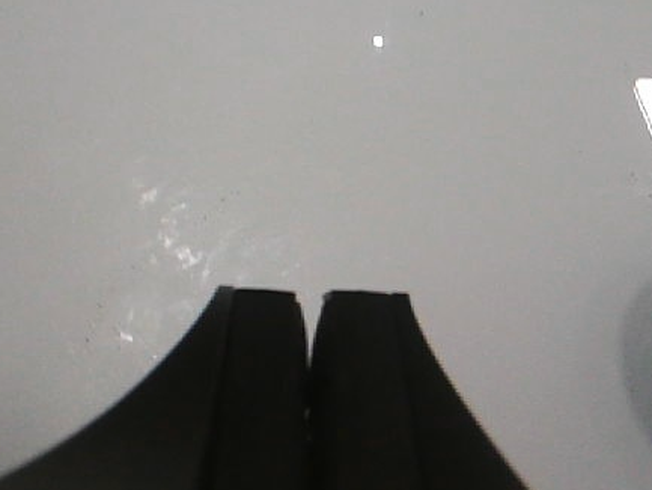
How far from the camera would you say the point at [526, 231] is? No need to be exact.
Its depth is about 46 cm.
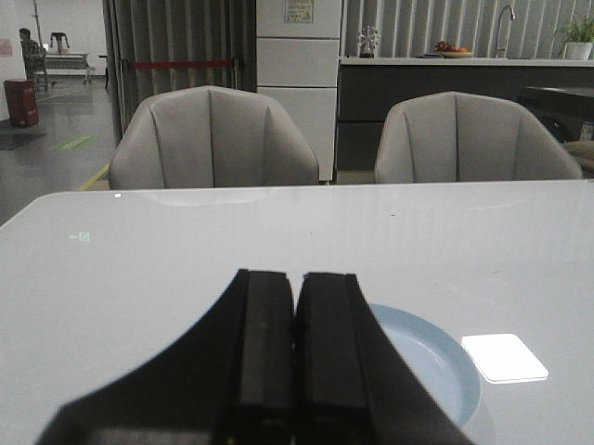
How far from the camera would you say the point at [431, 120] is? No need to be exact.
Its depth is about 112 cm.
